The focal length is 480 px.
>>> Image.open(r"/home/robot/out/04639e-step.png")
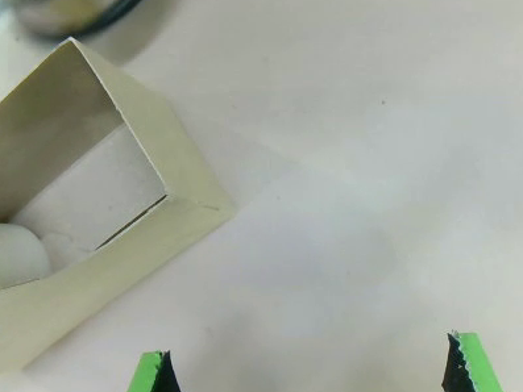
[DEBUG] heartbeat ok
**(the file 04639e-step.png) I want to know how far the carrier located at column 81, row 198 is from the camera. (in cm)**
Approximately 27 centimetres.

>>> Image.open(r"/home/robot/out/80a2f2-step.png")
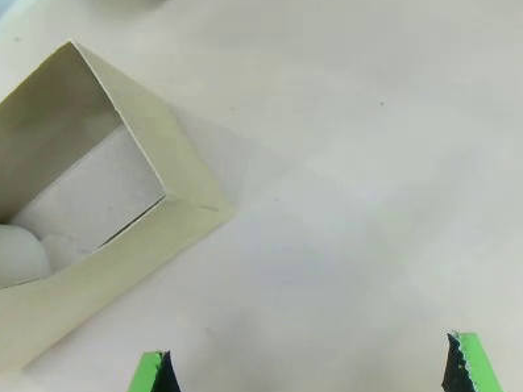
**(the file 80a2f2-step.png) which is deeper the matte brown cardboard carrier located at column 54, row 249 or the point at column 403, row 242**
The matte brown cardboard carrier located at column 54, row 249.

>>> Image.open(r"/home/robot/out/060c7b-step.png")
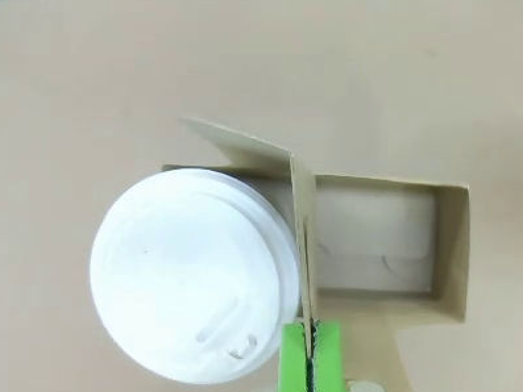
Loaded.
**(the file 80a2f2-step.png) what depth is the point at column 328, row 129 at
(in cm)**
Approximately 25 centimetres.

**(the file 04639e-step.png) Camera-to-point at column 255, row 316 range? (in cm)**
Approximately 24 centimetres.

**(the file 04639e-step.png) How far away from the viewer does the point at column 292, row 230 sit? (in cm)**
Approximately 24 centimetres.

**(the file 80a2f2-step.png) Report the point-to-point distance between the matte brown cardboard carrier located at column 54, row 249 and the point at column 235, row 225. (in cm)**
Approximately 12 centimetres.

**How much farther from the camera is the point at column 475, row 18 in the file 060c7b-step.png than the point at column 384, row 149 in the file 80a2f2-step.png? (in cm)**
23 centimetres.

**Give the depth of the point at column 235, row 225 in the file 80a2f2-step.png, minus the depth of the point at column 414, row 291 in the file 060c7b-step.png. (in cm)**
-20 centimetres.

